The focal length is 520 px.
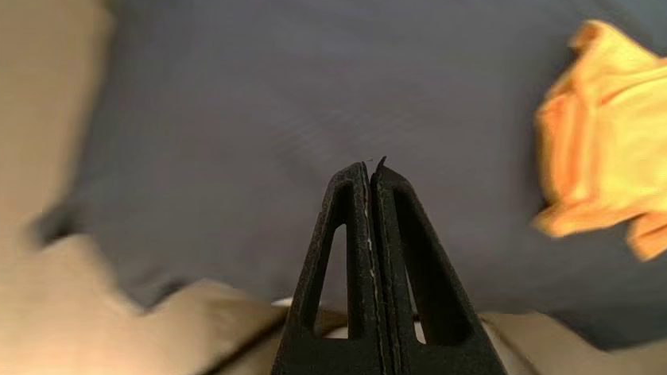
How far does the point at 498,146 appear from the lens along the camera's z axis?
46.2 cm

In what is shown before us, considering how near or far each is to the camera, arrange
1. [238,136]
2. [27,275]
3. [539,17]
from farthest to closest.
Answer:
[27,275], [539,17], [238,136]

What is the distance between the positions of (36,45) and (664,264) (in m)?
1.00

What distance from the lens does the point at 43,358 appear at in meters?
0.83

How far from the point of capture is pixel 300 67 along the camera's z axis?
0.42 meters

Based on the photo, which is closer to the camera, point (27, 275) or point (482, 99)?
point (482, 99)

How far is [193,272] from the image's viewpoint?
40.7 centimetres

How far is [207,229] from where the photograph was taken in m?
0.40

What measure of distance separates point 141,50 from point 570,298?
458 mm

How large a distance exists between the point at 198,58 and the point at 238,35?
39 mm

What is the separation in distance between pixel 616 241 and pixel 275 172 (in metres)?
0.33

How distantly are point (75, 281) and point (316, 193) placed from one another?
640mm

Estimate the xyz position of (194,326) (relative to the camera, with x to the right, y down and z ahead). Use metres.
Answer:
(-0.248, 0.247, 0.905)

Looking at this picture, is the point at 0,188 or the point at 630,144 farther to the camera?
the point at 0,188

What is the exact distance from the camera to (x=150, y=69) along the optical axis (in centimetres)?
39.1

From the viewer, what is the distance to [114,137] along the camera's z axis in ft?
1.25

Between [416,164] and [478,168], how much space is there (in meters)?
0.06

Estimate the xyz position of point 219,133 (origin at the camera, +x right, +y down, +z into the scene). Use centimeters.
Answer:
(-8.7, -4.1, 39.3)

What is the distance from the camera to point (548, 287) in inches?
19.42

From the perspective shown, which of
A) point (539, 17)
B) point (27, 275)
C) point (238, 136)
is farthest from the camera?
point (27, 275)

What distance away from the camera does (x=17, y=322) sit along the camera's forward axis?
0.83m

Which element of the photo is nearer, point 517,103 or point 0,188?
point 517,103

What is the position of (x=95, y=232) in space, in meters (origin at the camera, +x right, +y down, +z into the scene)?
(-0.181, 0.034, 0.386)
